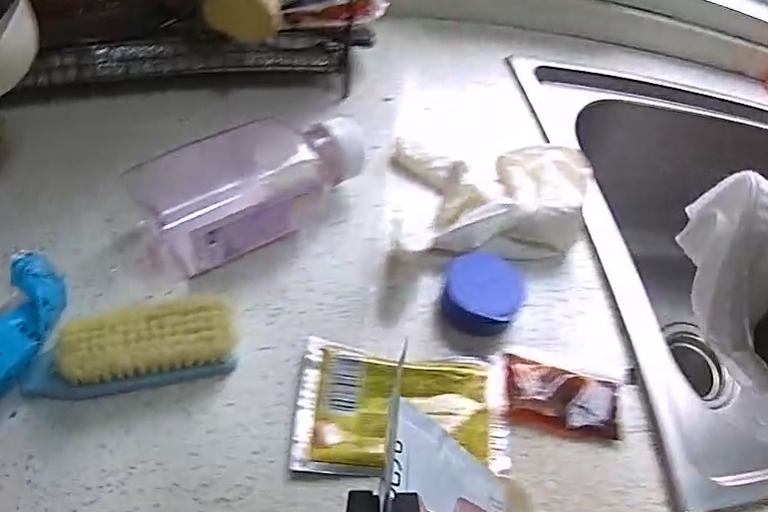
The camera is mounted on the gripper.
Question: how far away is the yellow packet @ <345, 395> from the camera in this shot
Report lengths in inches. Leave out the unit.
Answer: 11.8

Question: I need the width of the blue cap @ <482, 297>. Report lengths in inches. Leave out the unit.
Answer: 1.7

Question: how far apart the red sauce packet @ <560, 400> and the yellow packet @ <345, 395>
Report lengths in inches. Leave out the unit.
Answer: 4.5

